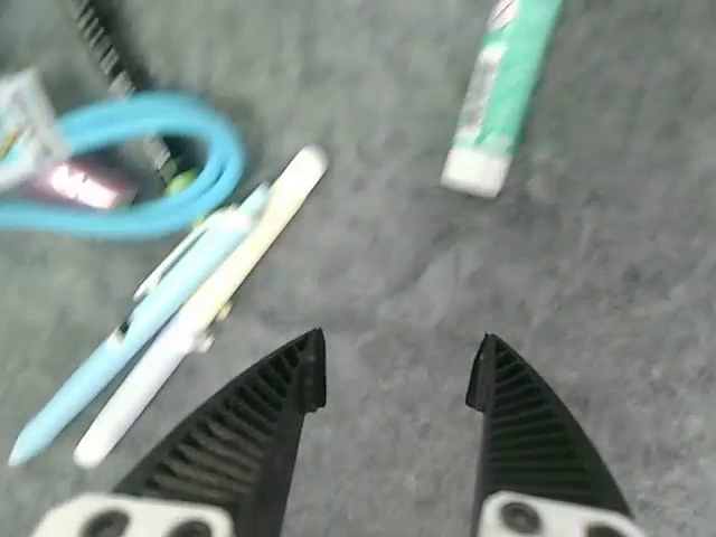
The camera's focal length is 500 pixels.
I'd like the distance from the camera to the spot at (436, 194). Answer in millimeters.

I'd say 185 millimeters.

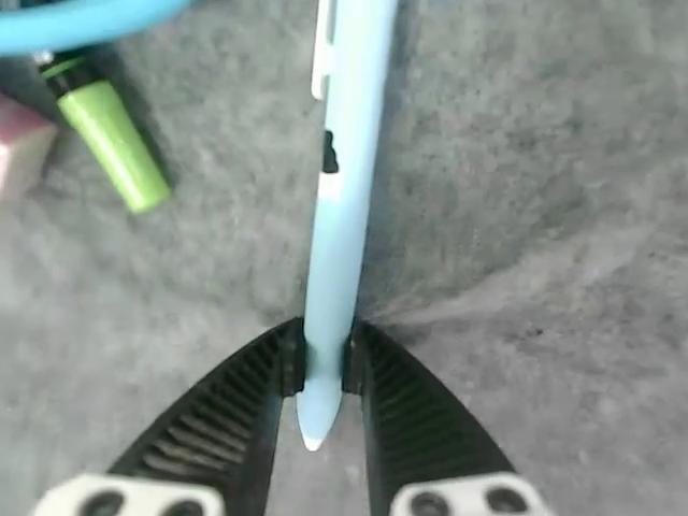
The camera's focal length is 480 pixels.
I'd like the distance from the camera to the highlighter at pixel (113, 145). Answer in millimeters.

I'd say 102 millimeters.

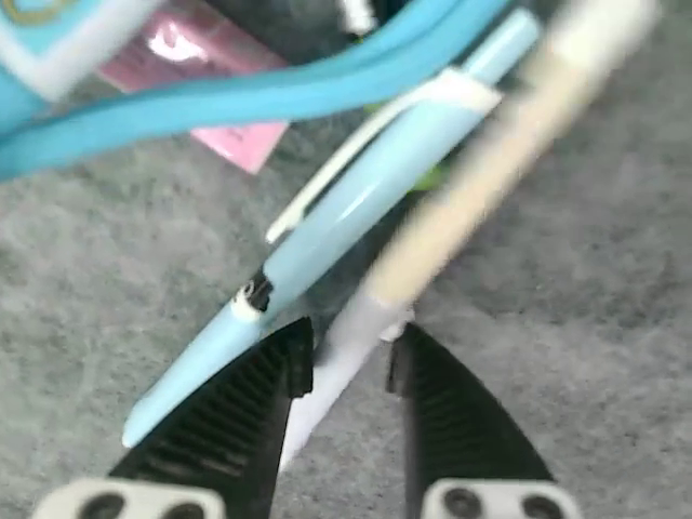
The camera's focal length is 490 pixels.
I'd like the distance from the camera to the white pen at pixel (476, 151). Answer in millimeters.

I'd say 97 millimeters.

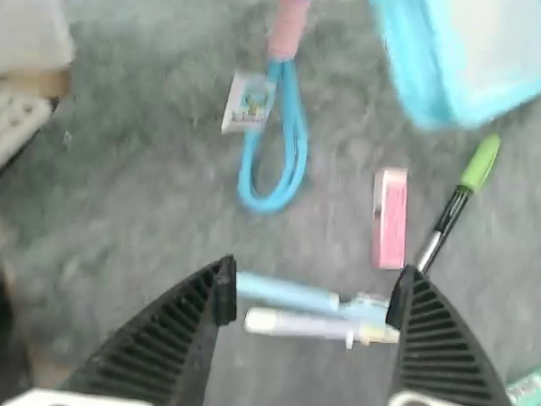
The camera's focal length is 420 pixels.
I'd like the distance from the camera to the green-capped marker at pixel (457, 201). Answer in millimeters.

I'd say 284 millimeters.

